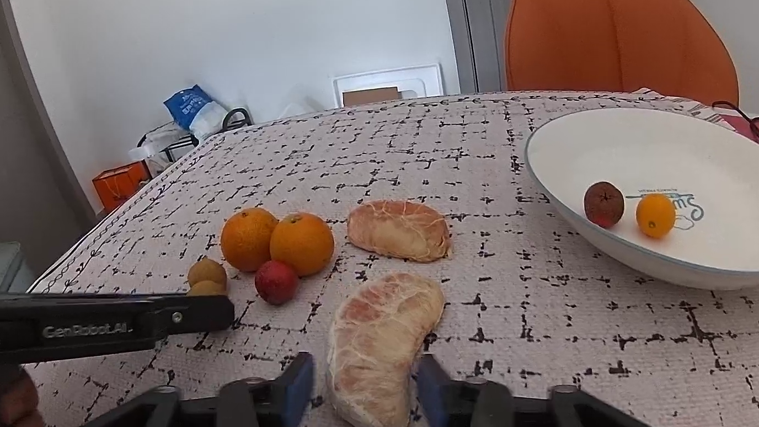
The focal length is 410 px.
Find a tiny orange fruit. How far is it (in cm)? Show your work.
Location: (301, 241)
Edge pixels: (276, 226), (330, 260)
Span in pixels = √((330 − 276)² + (260 − 226)²) = 64 px
Real span ≈ 3.7 cm
Depth = focal length × real span / span in pixels = 410 × 3.7 / 64 = 23.7 cm
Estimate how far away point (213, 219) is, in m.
0.328
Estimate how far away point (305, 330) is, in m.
0.210
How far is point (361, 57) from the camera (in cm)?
160.1
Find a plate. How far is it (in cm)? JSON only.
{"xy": [690, 159], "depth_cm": 23.2}
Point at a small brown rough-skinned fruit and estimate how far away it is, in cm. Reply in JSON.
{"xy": [604, 202], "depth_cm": 20.1}
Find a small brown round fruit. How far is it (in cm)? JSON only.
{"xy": [206, 269], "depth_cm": 23.8}
